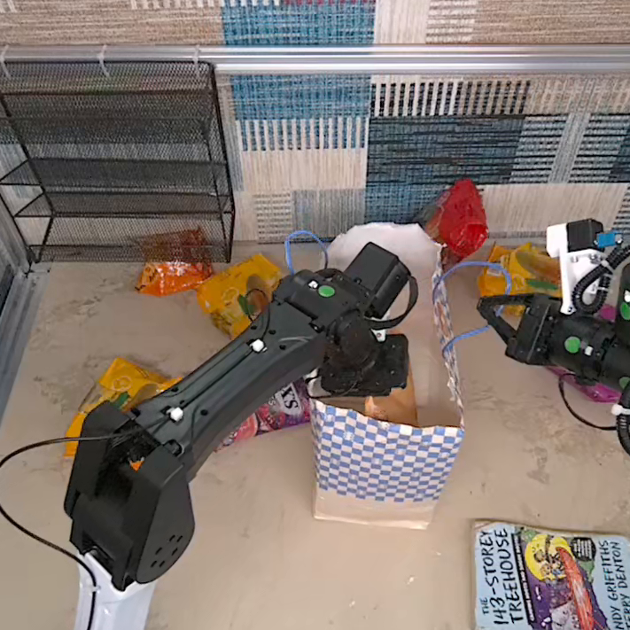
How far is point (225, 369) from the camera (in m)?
0.562
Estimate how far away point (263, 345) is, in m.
0.582
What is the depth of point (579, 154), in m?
1.154
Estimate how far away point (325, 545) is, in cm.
88.7
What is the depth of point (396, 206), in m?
1.235
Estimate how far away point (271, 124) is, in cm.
109.3
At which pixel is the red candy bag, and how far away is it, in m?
(462, 217), 1.103 m
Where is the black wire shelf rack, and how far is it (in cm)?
(140, 147), 111.0 cm
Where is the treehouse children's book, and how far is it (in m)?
(547, 584), 0.829 m
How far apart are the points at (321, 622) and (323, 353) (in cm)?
39.6
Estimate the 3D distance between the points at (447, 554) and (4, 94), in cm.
89.3
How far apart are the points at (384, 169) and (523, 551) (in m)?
0.649
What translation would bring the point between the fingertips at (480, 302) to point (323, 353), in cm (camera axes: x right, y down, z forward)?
-17.2, 4.9, -10.5
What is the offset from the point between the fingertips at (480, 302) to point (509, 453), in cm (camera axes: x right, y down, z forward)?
9.9, 21.6, 24.1
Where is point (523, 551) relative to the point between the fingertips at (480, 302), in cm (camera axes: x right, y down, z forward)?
8.2, 31.4, 11.8
